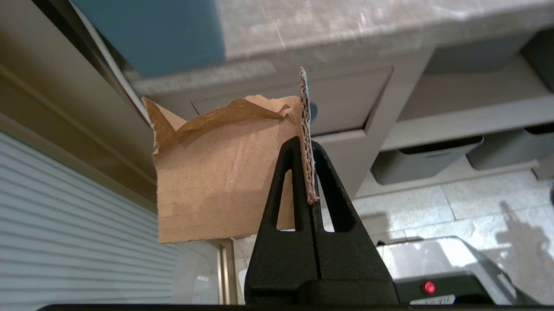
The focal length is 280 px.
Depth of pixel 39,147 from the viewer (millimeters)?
281 mm

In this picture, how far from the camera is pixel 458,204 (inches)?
41.8 in

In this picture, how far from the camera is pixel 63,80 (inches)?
10.2 in

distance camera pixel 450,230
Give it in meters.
1.028 m

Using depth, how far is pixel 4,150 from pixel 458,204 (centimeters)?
124.7 cm

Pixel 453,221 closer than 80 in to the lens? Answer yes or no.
Yes

